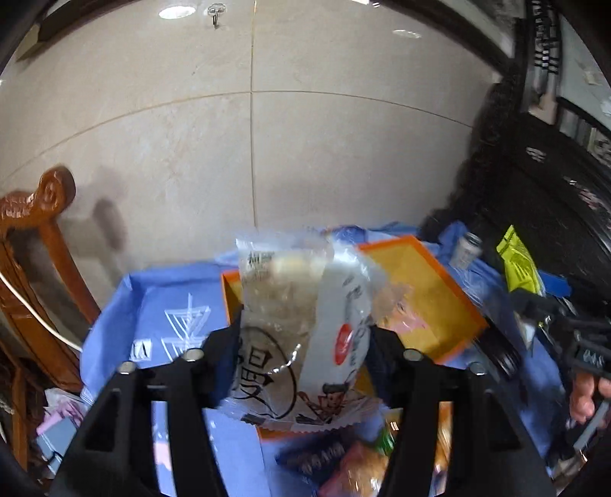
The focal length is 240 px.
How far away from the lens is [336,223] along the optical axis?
0.511 m

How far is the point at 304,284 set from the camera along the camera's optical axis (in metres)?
0.087

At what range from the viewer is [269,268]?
0.093m

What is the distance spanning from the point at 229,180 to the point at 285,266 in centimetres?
33.0

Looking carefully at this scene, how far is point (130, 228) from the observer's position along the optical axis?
0.359 metres

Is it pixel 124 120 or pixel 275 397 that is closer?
pixel 275 397

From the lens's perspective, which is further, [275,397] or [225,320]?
[225,320]

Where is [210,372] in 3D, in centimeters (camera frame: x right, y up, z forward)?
(-3.2, -4.2, 7.0)

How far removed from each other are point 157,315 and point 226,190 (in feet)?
0.859

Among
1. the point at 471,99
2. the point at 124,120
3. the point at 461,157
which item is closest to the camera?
the point at 124,120

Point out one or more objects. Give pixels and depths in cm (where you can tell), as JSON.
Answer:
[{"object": "clear packet", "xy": [302, 329]}, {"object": "orange-rimmed shallow cardboard box", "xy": [432, 291], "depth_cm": 36.9}]

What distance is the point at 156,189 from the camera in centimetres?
33.6

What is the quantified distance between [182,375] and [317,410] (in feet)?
0.169

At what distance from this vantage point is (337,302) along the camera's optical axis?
8.3 cm

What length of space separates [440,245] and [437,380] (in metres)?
0.528

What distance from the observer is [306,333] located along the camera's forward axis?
0.079 metres

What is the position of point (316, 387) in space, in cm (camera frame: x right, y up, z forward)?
(0.5, -4.9, 7.6)

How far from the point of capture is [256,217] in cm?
44.0
